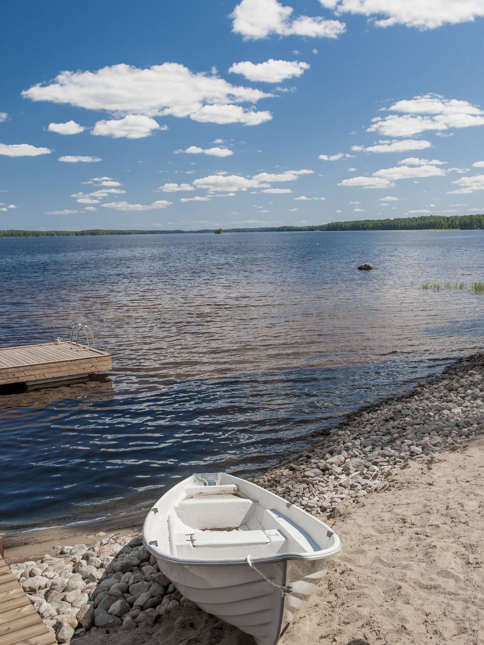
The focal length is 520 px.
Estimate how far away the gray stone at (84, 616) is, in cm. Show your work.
Endpoints: (86, 603), (86, 630)
Physical size ≈ 33.5 cm
Apparent size = 630 - 603 = 27 px
Distance = focal length × physical size / apparent size = 520 × 33.5 / 27 = 645.2 cm
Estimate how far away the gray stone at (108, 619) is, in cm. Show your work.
Endpoints: (93, 620), (121, 621)
Physical size ≈ 34.6 cm
Apparent size = √((121 - 93)² + (621 - 620)²) = 28 px
Distance = focal length × physical size / apparent size = 520 × 34.6 / 28 = 642.6 cm
